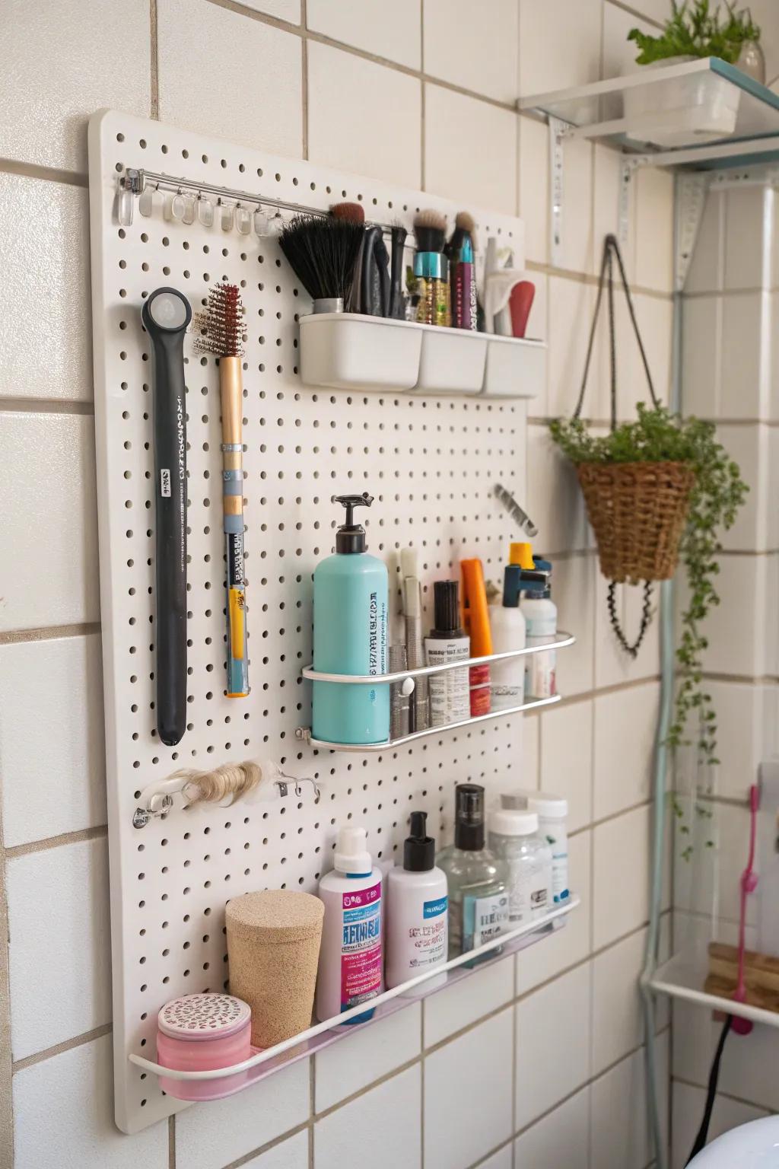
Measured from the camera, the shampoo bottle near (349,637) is 124cm away.
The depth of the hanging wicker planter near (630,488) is 149cm.
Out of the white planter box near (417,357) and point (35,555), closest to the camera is point (35,555).
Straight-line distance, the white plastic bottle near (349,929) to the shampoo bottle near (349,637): 21cm.
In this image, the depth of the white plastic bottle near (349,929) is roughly 126cm.
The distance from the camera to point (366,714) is 125cm.
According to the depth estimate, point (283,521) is 127cm from the camera.
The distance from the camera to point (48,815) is 113cm.
